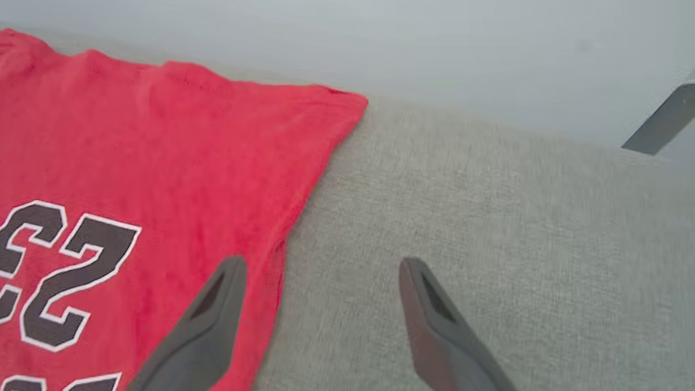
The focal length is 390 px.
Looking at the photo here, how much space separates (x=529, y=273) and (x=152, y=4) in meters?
0.507

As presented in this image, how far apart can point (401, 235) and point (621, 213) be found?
144mm

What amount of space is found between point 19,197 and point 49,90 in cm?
10.7

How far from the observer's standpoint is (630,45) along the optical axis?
0.372 meters

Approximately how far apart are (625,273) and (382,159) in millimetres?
158

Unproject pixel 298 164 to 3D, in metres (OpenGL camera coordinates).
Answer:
(-0.033, 0.021, -0.262)

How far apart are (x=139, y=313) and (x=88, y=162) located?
0.123m

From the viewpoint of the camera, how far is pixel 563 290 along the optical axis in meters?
0.227

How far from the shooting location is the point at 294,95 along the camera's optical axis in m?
0.300

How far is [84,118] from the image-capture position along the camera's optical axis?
28.2 centimetres

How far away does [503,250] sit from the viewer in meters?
0.237

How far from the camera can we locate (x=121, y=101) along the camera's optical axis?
29.3 centimetres

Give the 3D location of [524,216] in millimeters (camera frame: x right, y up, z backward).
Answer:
(110, -13, -251)

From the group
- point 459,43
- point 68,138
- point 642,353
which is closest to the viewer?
point 642,353

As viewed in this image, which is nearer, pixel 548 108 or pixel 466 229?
pixel 466 229

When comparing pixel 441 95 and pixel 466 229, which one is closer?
pixel 466 229

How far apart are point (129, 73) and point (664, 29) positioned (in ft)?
1.520

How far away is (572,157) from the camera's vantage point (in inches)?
11.11

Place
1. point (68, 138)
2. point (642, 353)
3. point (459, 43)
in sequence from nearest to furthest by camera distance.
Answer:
point (642, 353)
point (68, 138)
point (459, 43)

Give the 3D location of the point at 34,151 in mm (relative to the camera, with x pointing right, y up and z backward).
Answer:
(-229, 33, -265)

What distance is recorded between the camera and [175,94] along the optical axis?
0.974 ft

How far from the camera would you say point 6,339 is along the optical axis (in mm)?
199

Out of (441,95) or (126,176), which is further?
(441,95)
